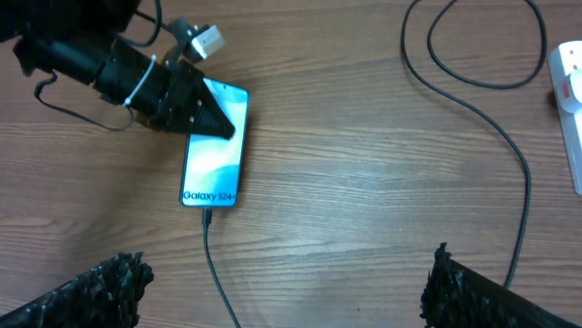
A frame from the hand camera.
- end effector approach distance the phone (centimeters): 27
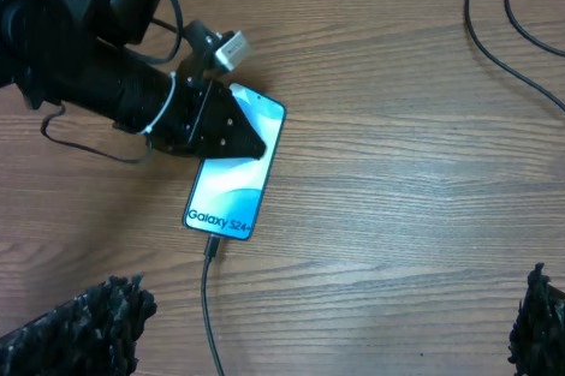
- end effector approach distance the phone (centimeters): 30
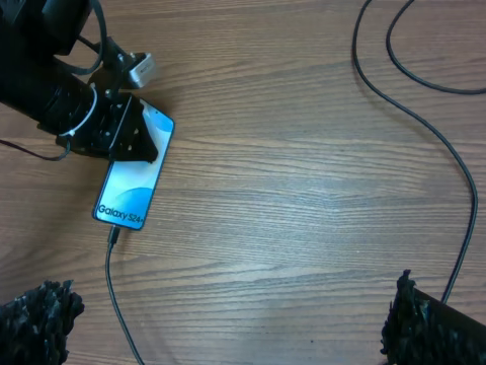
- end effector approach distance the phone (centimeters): 29
